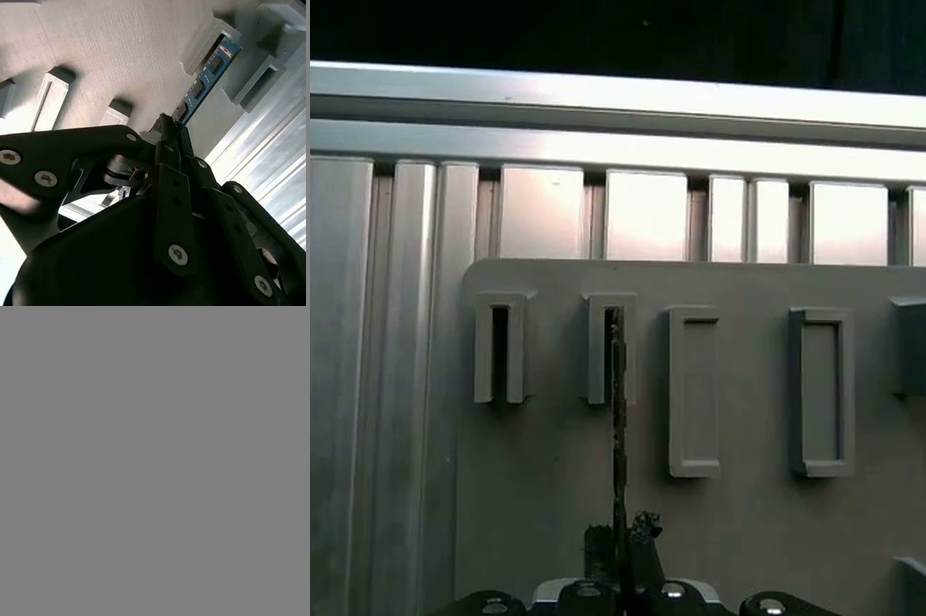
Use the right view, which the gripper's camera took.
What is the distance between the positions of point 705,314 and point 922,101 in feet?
0.412

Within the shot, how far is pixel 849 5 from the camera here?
3.649ft

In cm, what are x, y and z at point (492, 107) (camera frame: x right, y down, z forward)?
(-4.7, -7.5, 20.8)

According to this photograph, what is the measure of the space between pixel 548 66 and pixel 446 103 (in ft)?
2.952

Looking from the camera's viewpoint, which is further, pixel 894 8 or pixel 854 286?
pixel 894 8

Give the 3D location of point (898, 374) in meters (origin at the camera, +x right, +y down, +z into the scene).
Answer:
(0.102, 0.024, 0.211)

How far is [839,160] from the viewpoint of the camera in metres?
0.222

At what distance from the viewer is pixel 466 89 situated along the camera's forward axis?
0.207 m

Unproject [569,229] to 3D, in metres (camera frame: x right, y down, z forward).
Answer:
(-0.018, -0.029, 0.208)

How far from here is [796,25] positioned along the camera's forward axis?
1089mm

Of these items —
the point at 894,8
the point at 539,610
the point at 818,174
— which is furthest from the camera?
the point at 894,8

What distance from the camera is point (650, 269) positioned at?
205 millimetres

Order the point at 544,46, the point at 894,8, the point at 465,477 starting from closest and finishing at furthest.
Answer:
the point at 465,477, the point at 544,46, the point at 894,8

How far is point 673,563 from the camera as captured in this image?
20.0cm

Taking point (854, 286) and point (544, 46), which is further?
point (544, 46)

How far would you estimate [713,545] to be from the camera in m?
0.202

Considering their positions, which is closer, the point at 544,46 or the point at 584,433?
the point at 584,433

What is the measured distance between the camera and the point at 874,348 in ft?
0.698

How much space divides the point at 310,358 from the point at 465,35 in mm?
982

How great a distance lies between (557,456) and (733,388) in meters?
0.068

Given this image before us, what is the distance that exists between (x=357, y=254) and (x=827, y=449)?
0.182 metres

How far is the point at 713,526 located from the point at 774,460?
32 mm

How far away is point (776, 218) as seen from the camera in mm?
219
